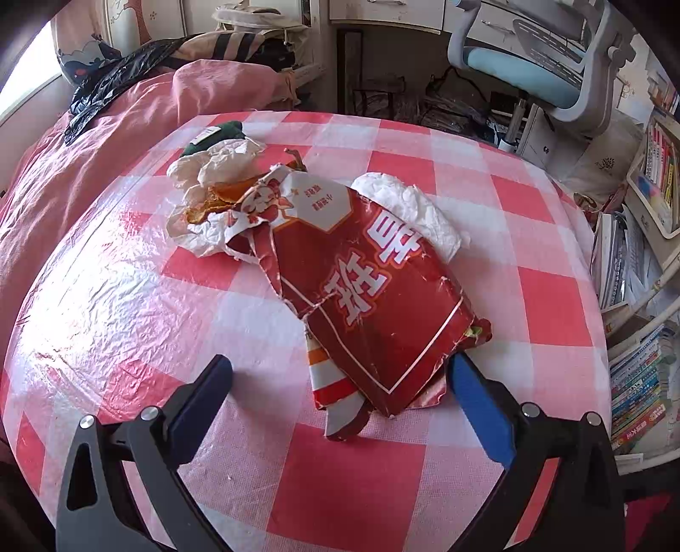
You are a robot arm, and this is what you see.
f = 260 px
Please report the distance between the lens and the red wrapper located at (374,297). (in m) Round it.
The camera is 0.11 m from the red wrapper located at (374,297).
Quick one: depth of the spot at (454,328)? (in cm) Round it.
It's 10 cm away.
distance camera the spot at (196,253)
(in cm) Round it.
Roughly 13 cm.
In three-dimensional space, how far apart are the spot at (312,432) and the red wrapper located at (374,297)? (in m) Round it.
I get 0.06 m.
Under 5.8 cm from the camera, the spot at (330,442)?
no
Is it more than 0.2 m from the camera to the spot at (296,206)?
no
